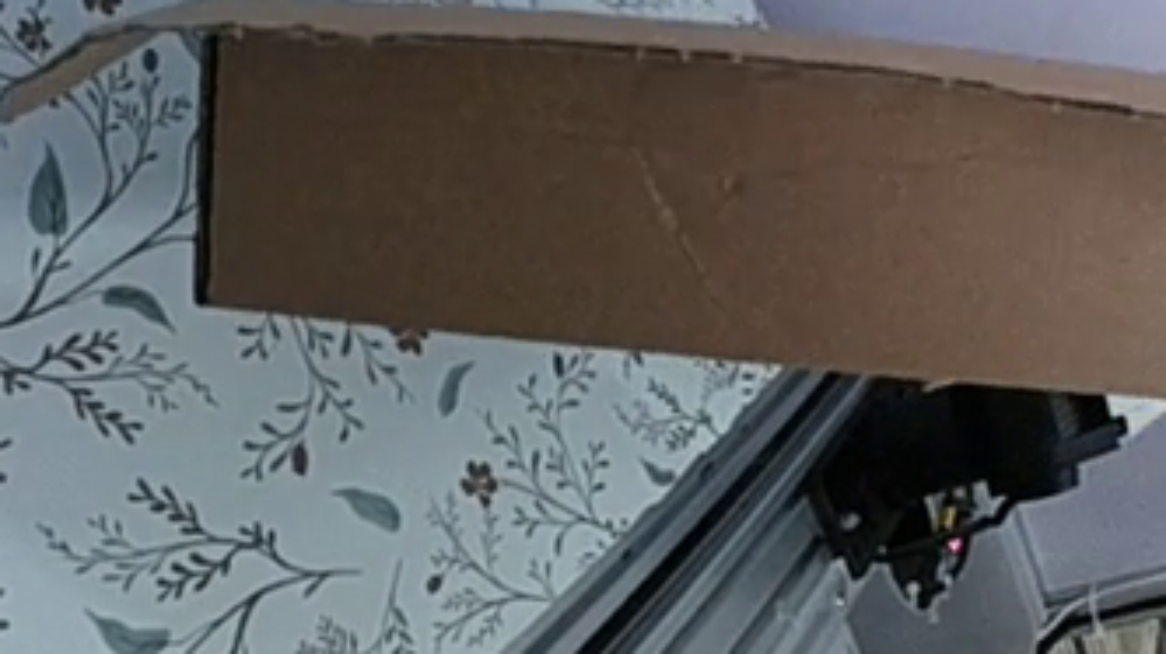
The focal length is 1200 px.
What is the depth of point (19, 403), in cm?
32.9
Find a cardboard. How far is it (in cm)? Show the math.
Position in the image: (614, 183)
Edge pixels: (758, 359), (791, 35)
Span in pixels = sqrt((791 - 758)^2 + (359 - 35)^2) = 326 px
Actual span: about 6.3 cm
Depth = focal length * actual span / span in pixels = 1200 * 6.3 / 326 = 23.2 cm
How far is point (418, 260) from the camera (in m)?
0.240
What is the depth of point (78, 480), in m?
0.334
